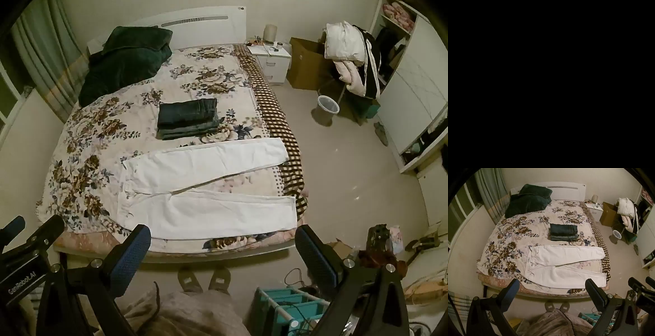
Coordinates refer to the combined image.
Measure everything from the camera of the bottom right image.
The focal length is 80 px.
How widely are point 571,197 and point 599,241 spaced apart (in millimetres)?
1333

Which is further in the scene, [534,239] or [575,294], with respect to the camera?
[534,239]

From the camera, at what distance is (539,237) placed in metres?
0.939

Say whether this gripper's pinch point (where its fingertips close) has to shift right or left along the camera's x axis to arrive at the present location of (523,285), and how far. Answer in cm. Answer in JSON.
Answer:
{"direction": "left", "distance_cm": 27.1}

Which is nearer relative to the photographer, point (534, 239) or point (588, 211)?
point (534, 239)

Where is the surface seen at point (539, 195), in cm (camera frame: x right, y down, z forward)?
(-23.9, -115.4, 120.1)

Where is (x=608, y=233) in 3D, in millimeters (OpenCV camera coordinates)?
(1467, -558, 1602)

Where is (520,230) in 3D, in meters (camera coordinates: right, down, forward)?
(-0.441, -0.353, 1.024)

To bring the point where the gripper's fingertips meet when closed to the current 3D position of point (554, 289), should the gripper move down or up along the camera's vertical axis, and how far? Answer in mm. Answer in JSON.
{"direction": "down", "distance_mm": 286}

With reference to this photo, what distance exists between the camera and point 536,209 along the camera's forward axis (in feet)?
4.064

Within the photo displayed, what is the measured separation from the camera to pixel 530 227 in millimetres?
1041

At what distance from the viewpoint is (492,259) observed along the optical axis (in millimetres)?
818

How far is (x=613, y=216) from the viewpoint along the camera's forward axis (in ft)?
4.535

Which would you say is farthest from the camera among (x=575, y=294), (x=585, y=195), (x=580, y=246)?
(x=585, y=195)

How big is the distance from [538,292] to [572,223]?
100.0 centimetres

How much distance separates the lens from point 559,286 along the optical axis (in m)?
0.689

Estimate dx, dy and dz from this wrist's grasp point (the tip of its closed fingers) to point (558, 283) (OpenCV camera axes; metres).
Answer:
(0.064, 0.228, 0.573)

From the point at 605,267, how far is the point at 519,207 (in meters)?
1.652

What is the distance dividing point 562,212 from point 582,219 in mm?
371

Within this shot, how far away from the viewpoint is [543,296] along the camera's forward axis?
0.693 meters

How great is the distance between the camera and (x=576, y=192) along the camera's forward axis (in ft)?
4.408

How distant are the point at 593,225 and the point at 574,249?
57.2 centimetres

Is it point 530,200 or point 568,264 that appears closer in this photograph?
point 568,264

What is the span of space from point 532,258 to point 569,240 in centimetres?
46.3

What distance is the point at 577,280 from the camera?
70.0 cm

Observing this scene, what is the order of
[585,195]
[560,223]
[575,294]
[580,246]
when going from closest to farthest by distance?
[575,294] < [580,246] < [560,223] < [585,195]

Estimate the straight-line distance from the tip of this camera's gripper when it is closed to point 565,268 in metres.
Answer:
0.638
